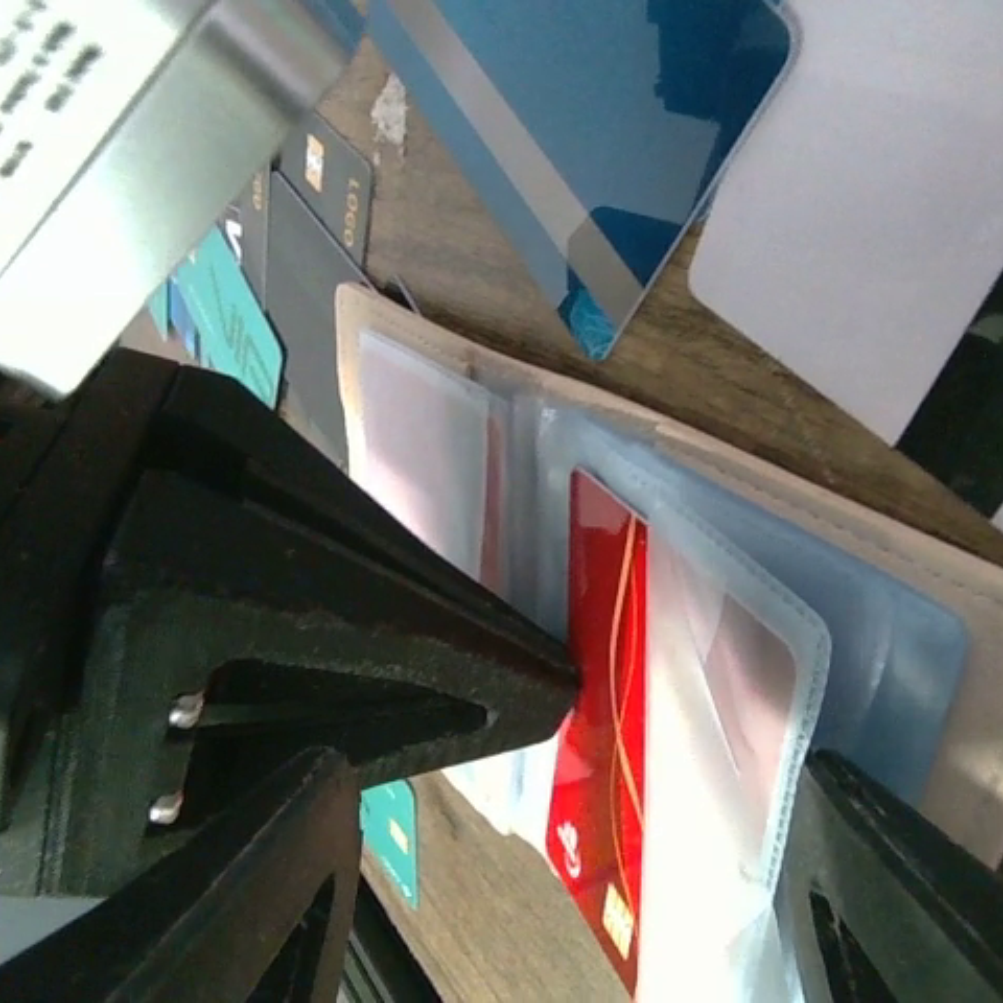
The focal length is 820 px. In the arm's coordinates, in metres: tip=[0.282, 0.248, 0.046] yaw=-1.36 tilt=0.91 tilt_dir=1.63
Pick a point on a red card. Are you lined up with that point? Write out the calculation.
Red card: pixel (596, 820)
Spot straight below the gripper: (706, 726)
Gap right in the image ~ -0.026 m
Gap up in the image ~ -0.034 m
Image right, in the arm's axes = (cos(yaw), sin(yaw)) = (cos(-1.36), sin(-1.36)) = (0.209, -0.978)
Image up, in the arm's axes = (-sin(yaw), cos(yaw)) = (0.978, 0.209)
Move = gap right * image right + gap up * image up = -0.026 * (0.209, -0.978) + (-0.034) * (0.978, 0.209) = (-0.039, 0.018) m
Target = tip + move = (0.282, 0.248) + (-0.039, 0.018) = (0.243, 0.266) m
Distance to move = sqrt((-0.039)**2 + 0.018**2) = 0.043 m
Lined up (within 0.02 m)? 0.043 >= 0.02, so no
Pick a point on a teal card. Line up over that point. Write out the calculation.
Teal card: pixel (387, 805)
Spot straight below the gripper: (706, 726)
Gap right in the image ~ -0.139 m
Gap up in the image ~ -0.107 m
Image right, in the arm's axes = (cos(yaw), sin(yaw)) = (cos(-1.36), sin(-1.36)) = (0.209, -0.978)
Image up, in the arm's axes = (-sin(yaw), cos(yaw)) = (0.978, 0.209)
Move = gap right * image right + gap up * image up = -0.139 * (0.209, -0.978) + (-0.107) * (0.978, 0.209) = (-0.134, 0.114) m
Target = tip + move = (0.282, 0.248) + (-0.134, 0.114) = (0.148, 0.362) m
Distance to move = sqrt((-0.134)**2 + 0.114**2) = 0.176 m
Lined up to begin with (within 0.02 m)? 0.176 >= 0.02, so no
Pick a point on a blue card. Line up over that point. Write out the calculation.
Blue card: pixel (592, 115)
Spot straight below the gripper: (706, 726)
Gap right in the image ~ -0.033 m
Gap up in the image ~ 0.078 m
Image right, in the arm's axes = (cos(yaw), sin(yaw)) = (cos(-1.36), sin(-1.36)) = (0.209, -0.978)
Image up, in the arm's axes = (-sin(yaw), cos(yaw)) = (0.978, 0.209)
Move = gap right * image right + gap up * image up = -0.033 * (0.209, -0.978) + 0.078 * (0.978, 0.209) = (0.069, 0.049) m
Target = tip + move = (0.282, 0.248) + (0.069, 0.049) = (0.351, 0.297) m
Distance to move = sqrt(0.069**2 + 0.049**2) = 0.085 m
Lined up to begin with (within 0.02 m)? 0.085 >= 0.02, so no
